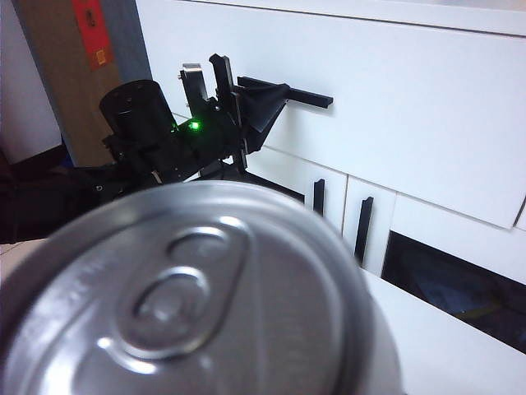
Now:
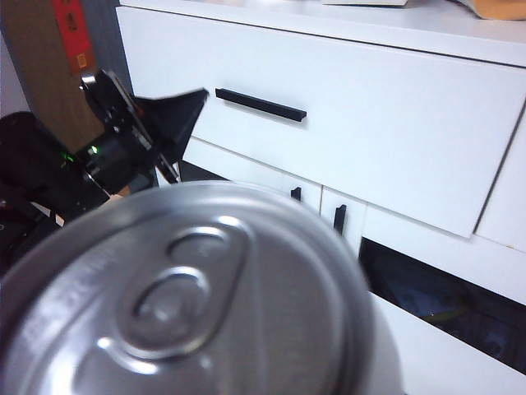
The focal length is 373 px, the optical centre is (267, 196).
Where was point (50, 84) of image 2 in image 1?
[70, 81]
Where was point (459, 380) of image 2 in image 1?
[495, 379]
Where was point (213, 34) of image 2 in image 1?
[234, 21]
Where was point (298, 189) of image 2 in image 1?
[322, 181]
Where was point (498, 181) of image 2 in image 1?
out of view
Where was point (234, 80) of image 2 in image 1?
[254, 67]
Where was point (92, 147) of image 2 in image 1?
moved
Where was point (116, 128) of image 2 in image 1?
moved
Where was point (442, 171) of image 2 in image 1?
[478, 158]
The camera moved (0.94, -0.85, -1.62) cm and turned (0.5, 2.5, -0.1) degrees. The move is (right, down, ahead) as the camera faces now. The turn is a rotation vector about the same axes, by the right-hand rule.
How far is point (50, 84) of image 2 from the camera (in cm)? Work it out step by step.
In image 1: (70, 81)
Lens distortion: small
Without the rotation = (70, 81) rotated by (-0.5, -2.5, 0.1) degrees = (49, 81)
Disparity in y = 81 - 84 = -3 px, too small to triangulate
Estimated depth ~ 166.8 cm
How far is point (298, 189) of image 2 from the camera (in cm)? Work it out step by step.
In image 1: (322, 181)
Lens distortion: small
Without the rotation = (322, 181) rotated by (-0.5, -2.5, 0.1) degrees = (305, 184)
Disparity in x = 305 - 298 = 7 px, too small to triangulate
Estimated depth ~ 57.7 cm
